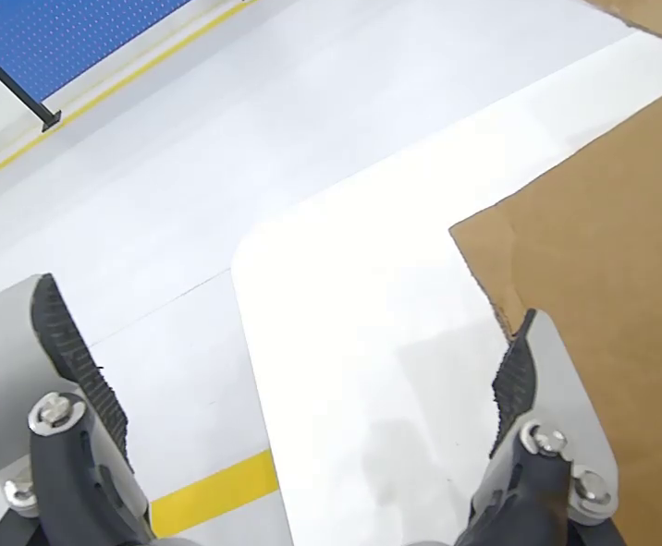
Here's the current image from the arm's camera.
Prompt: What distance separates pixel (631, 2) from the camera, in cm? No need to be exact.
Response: 23

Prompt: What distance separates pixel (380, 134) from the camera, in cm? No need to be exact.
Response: 149

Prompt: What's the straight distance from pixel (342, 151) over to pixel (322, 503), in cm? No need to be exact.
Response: 135

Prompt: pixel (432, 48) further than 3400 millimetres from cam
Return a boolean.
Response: False

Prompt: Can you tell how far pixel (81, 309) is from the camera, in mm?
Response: 1531

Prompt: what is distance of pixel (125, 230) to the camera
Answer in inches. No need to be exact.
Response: 67

